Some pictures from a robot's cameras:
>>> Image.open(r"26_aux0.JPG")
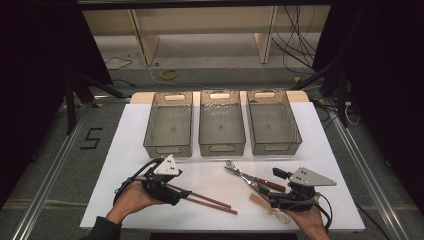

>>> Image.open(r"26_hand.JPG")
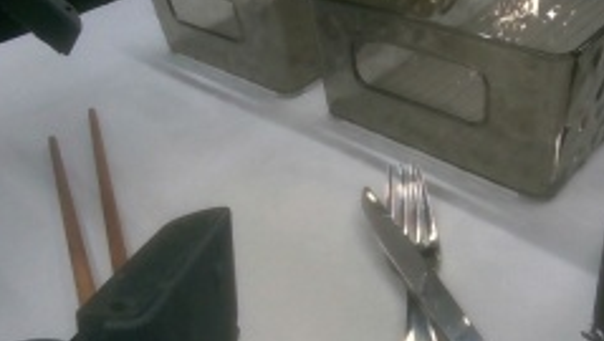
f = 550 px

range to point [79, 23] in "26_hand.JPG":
28.8 cm
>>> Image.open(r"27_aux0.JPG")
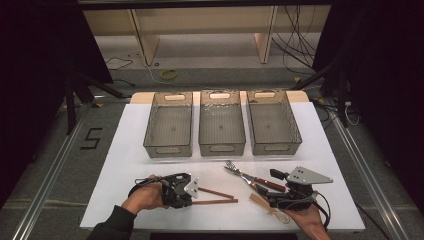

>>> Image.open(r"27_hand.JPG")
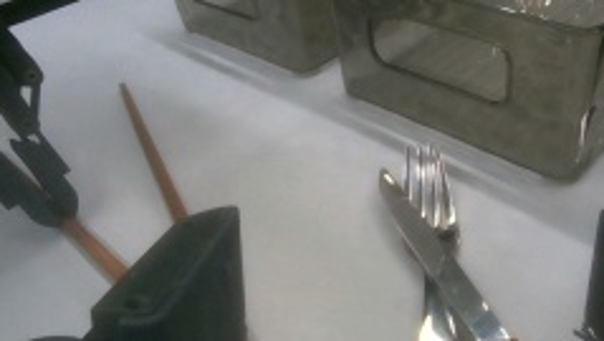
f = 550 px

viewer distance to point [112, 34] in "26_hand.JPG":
50.7 cm
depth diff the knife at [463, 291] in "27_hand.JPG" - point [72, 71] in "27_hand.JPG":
-23.4 cm
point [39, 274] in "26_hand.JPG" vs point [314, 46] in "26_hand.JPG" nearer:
Point [39, 274] in "26_hand.JPG"
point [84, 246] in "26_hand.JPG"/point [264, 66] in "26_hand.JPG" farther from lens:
Point [264, 66] in "26_hand.JPG"
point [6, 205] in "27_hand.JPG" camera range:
27.1 cm
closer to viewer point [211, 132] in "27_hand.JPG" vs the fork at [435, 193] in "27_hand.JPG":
The fork at [435, 193] in "27_hand.JPG"
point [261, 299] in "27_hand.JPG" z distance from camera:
22.6 cm
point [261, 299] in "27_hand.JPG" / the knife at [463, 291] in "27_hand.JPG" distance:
8.2 cm
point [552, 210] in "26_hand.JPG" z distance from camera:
24.5 cm
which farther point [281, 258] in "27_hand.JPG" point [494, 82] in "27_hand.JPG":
Point [494, 82] in "27_hand.JPG"
